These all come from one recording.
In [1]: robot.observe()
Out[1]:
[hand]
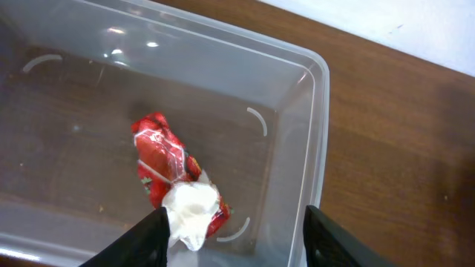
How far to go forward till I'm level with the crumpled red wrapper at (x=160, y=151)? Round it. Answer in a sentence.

Counting only the direction the gripper points, the crumpled red wrapper at (x=160, y=151) is ahead of the jaw tips by 4 in.

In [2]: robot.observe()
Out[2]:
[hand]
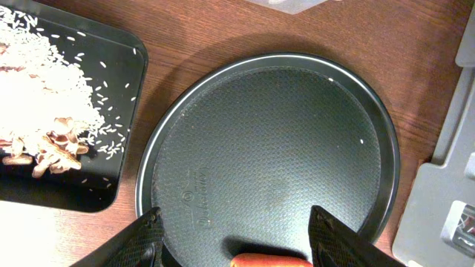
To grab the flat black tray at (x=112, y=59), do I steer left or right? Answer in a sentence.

The side of the gripper that the flat black tray at (x=112, y=59) is on is the left.

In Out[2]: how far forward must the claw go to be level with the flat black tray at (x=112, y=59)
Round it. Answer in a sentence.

The gripper's remaining advance to be level with the flat black tray at (x=112, y=59) is 8 in.

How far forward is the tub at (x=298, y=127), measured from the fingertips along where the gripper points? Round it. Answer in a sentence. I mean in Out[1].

The forward distance from the fingertips along the approach axis to the tub at (x=298, y=127) is 5 in.

